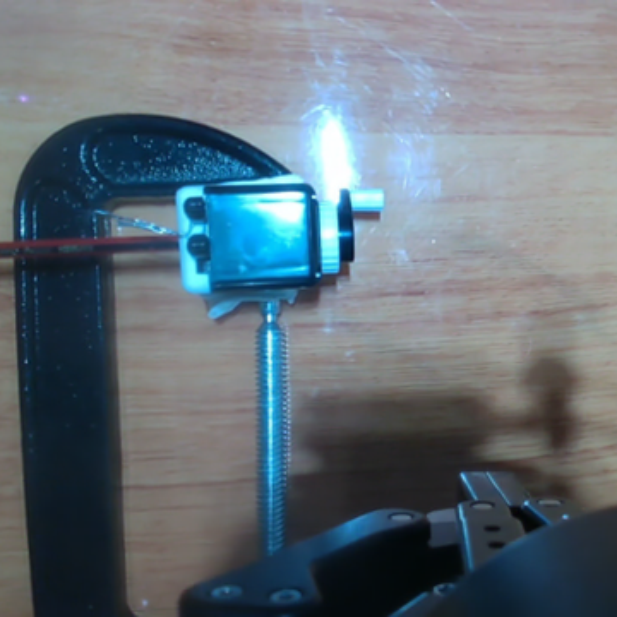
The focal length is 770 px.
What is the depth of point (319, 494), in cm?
41.2
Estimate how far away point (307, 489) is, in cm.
41.2
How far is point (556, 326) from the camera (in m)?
0.410
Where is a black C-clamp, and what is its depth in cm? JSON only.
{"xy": [117, 156], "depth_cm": 38.6}
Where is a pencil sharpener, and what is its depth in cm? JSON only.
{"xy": [266, 237], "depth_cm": 32.5}
